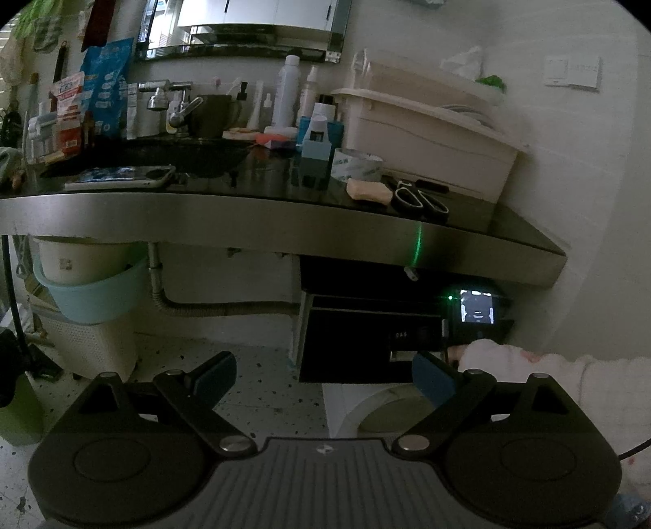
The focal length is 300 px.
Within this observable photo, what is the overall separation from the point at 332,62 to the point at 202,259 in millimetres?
679

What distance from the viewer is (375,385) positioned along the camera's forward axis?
0.682 m

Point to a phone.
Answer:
(118, 177)

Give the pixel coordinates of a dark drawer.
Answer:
(366, 337)

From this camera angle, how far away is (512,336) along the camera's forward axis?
22.56 inches

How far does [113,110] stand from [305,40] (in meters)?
0.547

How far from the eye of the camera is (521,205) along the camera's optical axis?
0.570m

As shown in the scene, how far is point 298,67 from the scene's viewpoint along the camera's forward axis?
645 mm

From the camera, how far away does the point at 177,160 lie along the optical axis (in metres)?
0.450

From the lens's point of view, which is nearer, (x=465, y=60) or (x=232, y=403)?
(x=465, y=60)

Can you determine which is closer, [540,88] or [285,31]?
[540,88]

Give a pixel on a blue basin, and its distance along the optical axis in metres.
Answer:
[89, 289], 0.529 metres

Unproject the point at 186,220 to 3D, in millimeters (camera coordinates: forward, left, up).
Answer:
(343, 173, 76)

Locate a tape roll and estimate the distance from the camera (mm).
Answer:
(358, 165), 434 mm

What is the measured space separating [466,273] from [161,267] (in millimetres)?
655

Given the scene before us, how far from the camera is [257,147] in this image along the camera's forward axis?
59.8cm

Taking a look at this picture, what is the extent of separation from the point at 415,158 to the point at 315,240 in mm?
307

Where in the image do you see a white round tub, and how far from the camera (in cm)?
(378,411), 69.0 cm

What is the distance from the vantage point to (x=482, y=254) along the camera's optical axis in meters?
0.412

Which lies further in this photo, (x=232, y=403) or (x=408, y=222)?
(x=232, y=403)

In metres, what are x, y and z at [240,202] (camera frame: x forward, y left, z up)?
(0.339, 0.101, 0.094)

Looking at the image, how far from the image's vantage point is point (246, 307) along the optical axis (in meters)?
0.828

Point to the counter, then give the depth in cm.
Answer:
[244, 215], 34.9 cm
